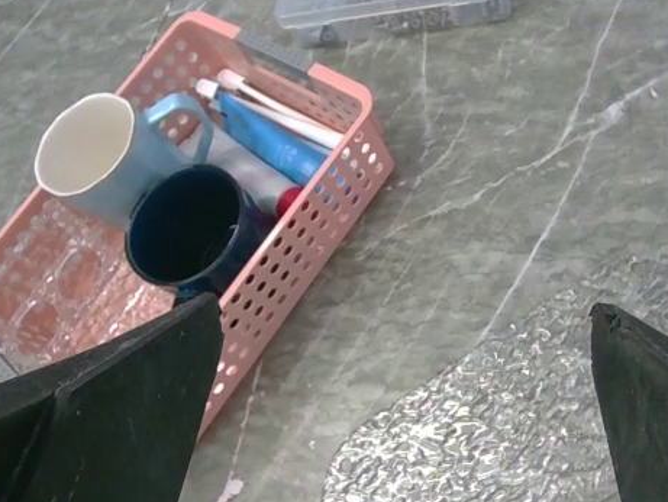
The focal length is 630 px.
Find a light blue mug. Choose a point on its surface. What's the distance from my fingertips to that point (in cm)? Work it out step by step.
Where the fingertips would meet: at (399, 314), depth ~ 14.9 cm
Light blue mug: at (107, 154), depth ~ 45.9 cm
Forward = object depth - fingertip depth = 45.9 - 14.9 = 31.0 cm
Right of the fingertips ~ -22.6 cm
Down from the fingertips ~ -7.8 cm
Total distance = sqrt(forward**2 + right**2 + down**2) = sqrt(31.0**2 + (-22.6)**2 + (-7.8)**2) = 39.1 cm
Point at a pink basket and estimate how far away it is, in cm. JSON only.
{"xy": [48, 296], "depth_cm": 48.2}
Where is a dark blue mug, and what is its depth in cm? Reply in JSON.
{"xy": [202, 227], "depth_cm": 47.5}
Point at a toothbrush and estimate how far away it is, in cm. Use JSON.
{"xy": [296, 122], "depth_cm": 50.6}
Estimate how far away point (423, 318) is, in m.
0.44
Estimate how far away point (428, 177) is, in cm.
48.2
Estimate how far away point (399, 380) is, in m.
0.43
